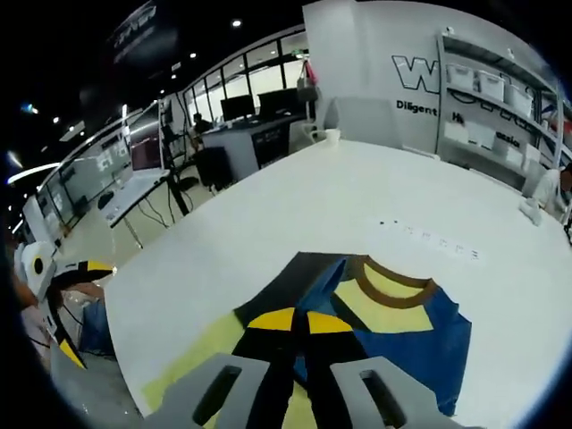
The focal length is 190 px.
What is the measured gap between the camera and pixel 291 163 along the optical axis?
27.72 inches

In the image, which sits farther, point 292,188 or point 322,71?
point 322,71

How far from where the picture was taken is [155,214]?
7.350ft

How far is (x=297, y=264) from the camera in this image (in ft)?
1.018

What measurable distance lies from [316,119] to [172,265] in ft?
8.445

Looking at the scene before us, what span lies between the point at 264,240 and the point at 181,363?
27.8cm

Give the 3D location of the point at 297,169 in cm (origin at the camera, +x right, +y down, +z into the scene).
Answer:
(0.3, -18.9, 64.4)

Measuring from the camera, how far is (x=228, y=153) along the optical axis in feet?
7.289

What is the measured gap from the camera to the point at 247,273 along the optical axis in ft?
1.029

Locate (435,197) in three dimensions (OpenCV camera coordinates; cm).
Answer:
(39.4, -7.5, 42.7)

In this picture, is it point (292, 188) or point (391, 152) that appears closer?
point (292, 188)

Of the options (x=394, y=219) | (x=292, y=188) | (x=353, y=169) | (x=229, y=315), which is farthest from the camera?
(x=353, y=169)

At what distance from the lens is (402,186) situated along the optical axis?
0.485m

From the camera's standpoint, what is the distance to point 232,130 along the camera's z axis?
6.393 ft

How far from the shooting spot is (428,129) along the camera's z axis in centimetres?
167.1

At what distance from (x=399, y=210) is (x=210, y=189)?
2553mm

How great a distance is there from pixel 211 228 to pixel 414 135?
245.8 centimetres
